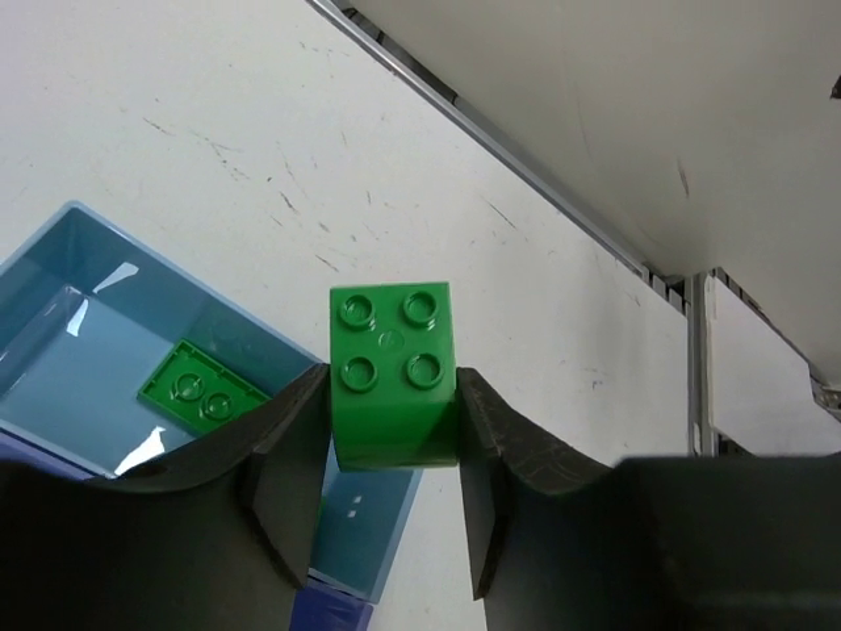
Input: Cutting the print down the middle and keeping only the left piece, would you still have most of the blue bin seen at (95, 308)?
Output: Yes
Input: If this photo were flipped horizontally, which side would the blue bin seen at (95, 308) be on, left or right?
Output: Right
